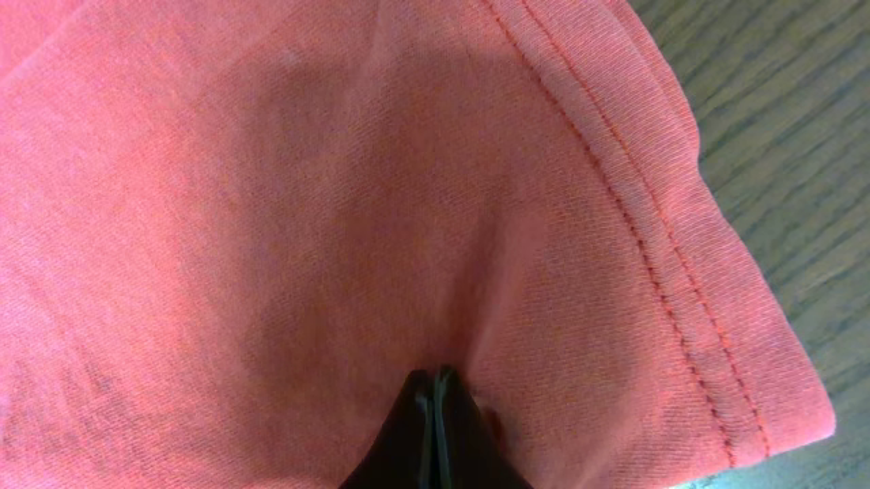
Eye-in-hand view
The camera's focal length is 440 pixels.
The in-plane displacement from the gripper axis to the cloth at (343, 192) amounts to 19 millimetres to the left and 42 millimetres up.
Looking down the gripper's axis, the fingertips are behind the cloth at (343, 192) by 18 millimetres.
